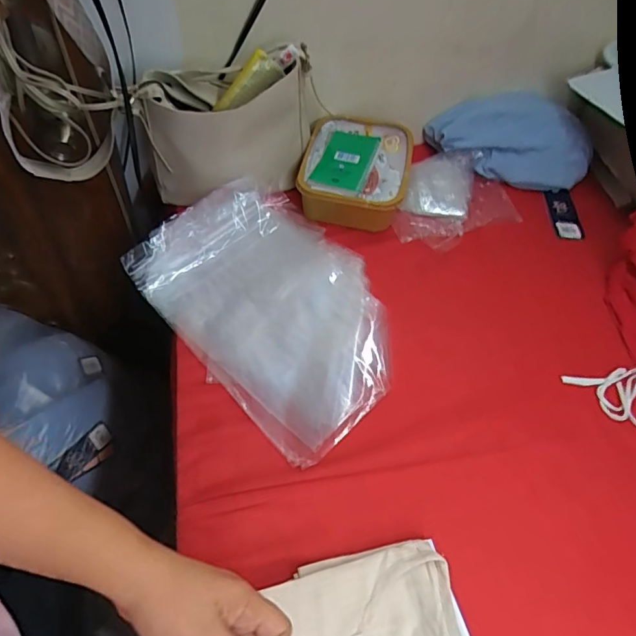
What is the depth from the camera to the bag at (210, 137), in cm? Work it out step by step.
Edge pixels: (150, 157), (302, 125)
Actual span across the line of sight ≈ 23.0 cm
Span in pixels = sqrt((302 - 150)^2 + (157 - 125)^2) = 155 px
Focal length ≈ 460 px
Depth = focal length * actual span / span in pixels = 460 * 23.0 / 155 = 68.3 cm
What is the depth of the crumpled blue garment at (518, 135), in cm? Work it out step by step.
Edge pixels: (427, 122), (587, 172)
Actual span across the line of sight ≈ 29.3 cm
Span in pixels = sqrt((587 - 427)^2 + (172 - 122)^2) = 168 px
Depth = focal length * actual span / span in pixels = 460 * 29.3 / 168 = 80.2 cm
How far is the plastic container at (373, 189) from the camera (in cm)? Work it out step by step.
Edge pixels: (297, 173), (409, 172)
Actual span across the line of sight ≈ 18.5 cm
Span in pixels = sqrt((409 - 297)^2 + (173 - 172)^2) = 112 px
Depth = focal length * actual span / span in pixels = 460 * 18.5 / 112 = 76.0 cm
